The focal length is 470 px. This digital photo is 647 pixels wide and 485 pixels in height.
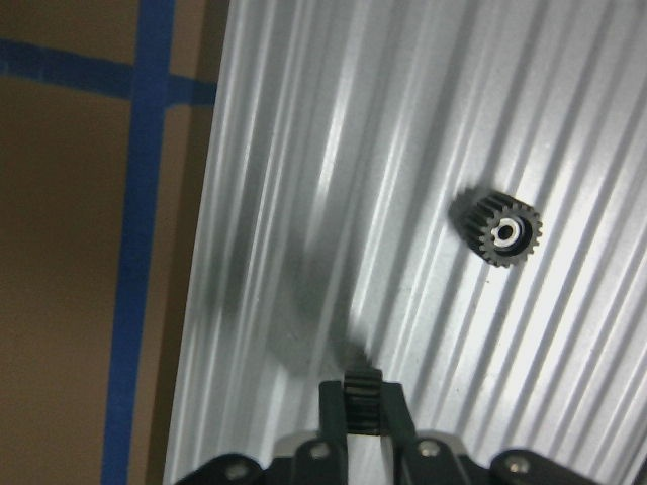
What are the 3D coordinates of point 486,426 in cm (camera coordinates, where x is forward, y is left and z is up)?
(17.9, -6.1, -7.0)

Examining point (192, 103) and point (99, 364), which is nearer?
point (192, 103)

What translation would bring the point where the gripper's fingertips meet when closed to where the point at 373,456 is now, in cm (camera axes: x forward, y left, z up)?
(2.0, -0.7, -2.4)

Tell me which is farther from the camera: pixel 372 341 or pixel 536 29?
pixel 372 341

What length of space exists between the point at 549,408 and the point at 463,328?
0.165 feet

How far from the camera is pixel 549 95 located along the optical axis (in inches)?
5.64

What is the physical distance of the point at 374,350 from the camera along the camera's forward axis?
0.547 feet

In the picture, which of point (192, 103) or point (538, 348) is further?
point (538, 348)

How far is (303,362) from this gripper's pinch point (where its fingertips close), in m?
0.026

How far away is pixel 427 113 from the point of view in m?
0.143

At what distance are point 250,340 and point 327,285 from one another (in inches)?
1.30

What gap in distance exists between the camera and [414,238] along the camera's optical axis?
15.5 centimetres

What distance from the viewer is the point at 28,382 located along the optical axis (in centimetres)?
16.5

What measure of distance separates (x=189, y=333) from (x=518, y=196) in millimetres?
117

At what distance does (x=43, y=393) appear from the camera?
0.167 metres

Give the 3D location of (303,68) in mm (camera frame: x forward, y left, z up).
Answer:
(137, 6, 51)

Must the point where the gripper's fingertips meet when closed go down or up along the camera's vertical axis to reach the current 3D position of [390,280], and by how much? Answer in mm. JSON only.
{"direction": "up", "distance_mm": 45}

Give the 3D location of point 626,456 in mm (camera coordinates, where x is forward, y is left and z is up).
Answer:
(187, -121, -86)

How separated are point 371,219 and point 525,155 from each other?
52mm

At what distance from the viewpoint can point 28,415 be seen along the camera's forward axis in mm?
169

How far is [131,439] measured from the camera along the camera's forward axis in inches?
6.86

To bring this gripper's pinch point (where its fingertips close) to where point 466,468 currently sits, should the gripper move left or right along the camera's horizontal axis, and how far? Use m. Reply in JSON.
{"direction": "right", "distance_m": 0.022}

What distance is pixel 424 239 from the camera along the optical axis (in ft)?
0.509

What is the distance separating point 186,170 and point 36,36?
5.4 cm
